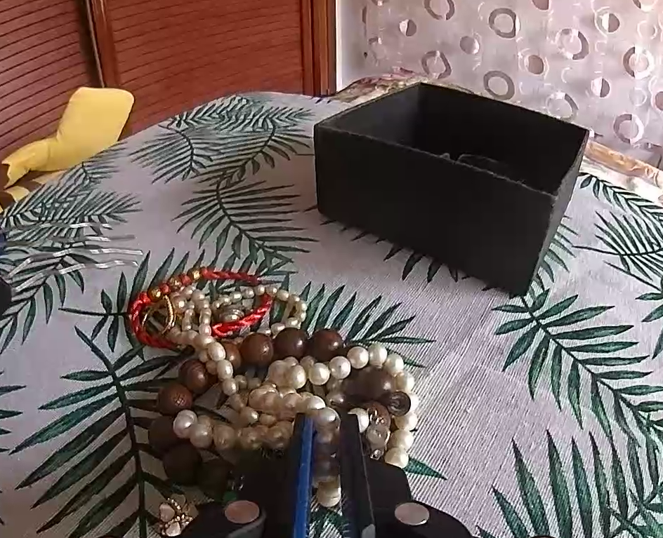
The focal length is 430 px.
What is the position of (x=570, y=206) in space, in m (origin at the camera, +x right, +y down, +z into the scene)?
(0.167, -0.048, 0.270)

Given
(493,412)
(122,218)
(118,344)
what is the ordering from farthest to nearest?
1. (122,218)
2. (118,344)
3. (493,412)

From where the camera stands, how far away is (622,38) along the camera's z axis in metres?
1.36

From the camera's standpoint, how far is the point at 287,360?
0.511 feet

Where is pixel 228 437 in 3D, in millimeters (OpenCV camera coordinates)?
(-34, 55, 132)

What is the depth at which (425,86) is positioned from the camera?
0.29 m

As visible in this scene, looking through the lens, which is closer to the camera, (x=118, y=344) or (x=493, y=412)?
(x=493, y=412)

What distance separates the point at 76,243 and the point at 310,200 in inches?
6.22

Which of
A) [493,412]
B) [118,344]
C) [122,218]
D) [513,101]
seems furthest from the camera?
[513,101]

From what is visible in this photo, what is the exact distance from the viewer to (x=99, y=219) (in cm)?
27.1

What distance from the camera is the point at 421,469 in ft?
0.44

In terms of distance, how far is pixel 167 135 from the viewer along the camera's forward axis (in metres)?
0.39

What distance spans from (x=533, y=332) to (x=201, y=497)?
154 mm

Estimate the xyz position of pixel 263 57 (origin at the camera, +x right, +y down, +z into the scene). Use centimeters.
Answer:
(-19.6, -62.8, 115.4)

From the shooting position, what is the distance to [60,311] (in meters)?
0.20

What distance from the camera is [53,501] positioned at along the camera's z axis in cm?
11.9

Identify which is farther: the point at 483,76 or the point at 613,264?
the point at 483,76

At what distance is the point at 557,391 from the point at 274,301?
129 millimetres

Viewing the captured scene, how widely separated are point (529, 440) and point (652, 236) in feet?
0.68

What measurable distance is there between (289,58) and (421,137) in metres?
1.11

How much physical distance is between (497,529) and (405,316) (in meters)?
0.10

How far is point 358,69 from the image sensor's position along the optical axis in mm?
2235

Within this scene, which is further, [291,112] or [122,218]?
[291,112]
